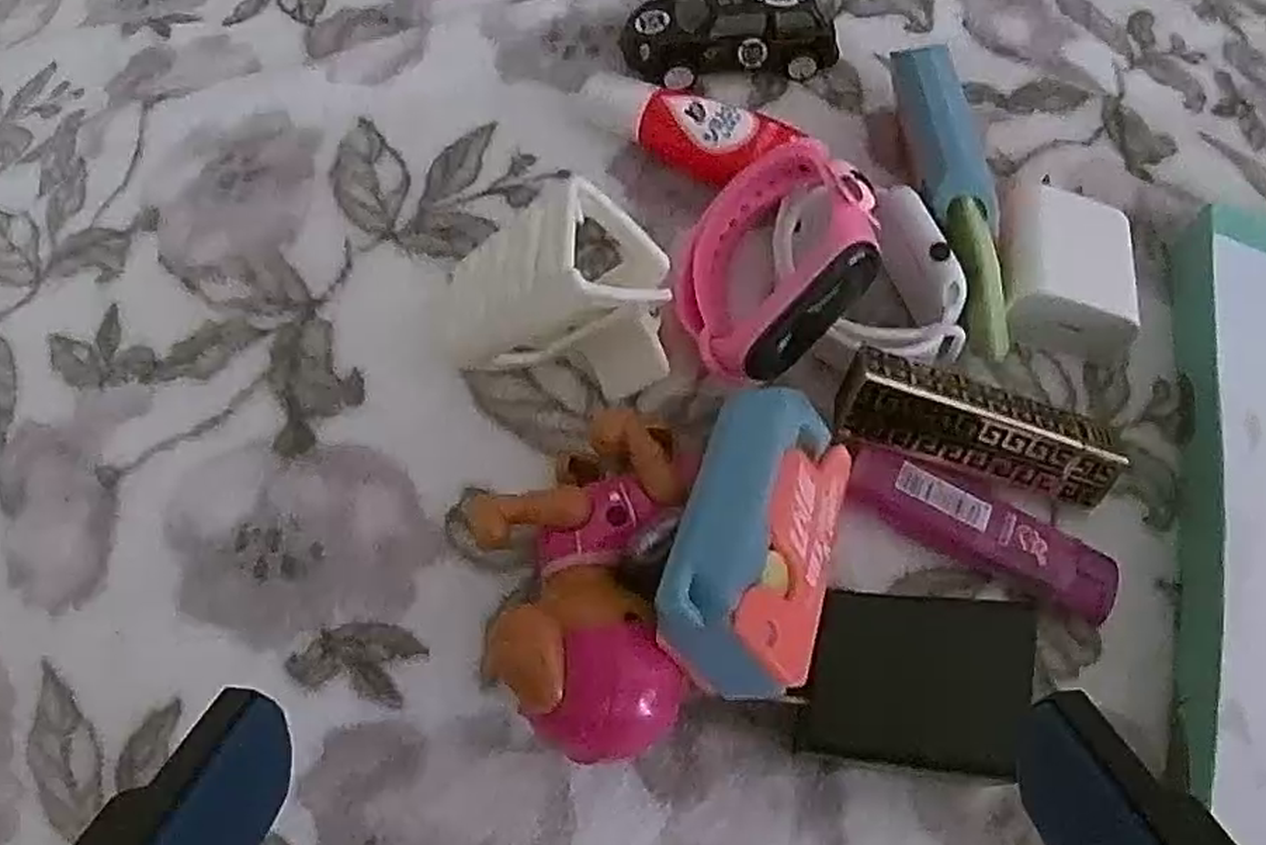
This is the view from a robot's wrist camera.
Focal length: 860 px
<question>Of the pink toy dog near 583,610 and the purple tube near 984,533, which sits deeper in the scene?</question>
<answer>the purple tube</answer>
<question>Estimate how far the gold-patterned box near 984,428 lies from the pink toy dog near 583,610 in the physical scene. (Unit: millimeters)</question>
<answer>110 millimeters</answer>
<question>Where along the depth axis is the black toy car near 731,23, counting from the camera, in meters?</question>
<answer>0.257 meters</answer>
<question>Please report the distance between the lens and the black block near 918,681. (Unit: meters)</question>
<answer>0.178 meters</answer>
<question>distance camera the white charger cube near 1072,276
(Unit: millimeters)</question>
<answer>220 millimeters</answer>
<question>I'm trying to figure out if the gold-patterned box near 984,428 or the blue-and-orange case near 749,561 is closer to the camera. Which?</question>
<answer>the blue-and-orange case</answer>
